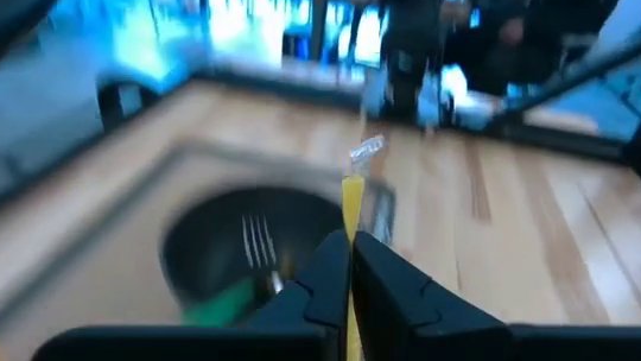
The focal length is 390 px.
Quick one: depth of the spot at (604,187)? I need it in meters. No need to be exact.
0.54 meters
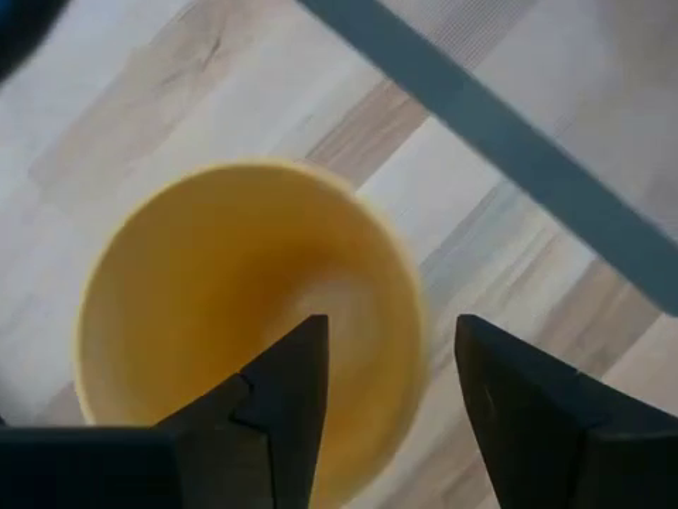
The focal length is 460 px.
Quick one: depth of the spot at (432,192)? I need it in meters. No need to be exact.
0.21 meters
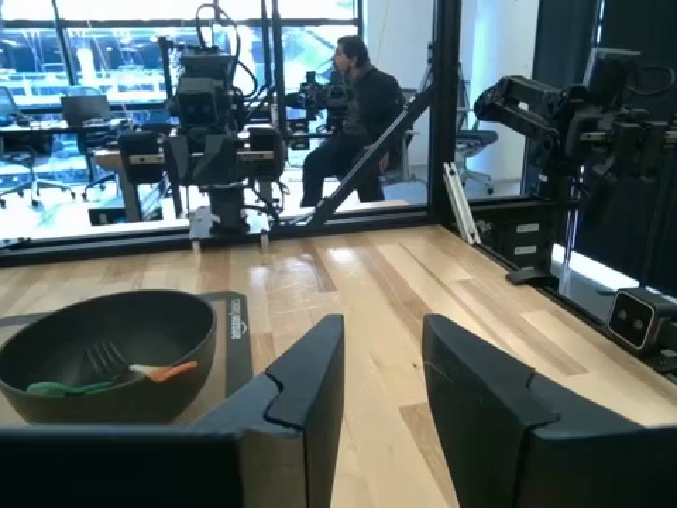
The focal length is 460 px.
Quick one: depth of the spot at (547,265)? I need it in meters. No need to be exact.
0.88 meters
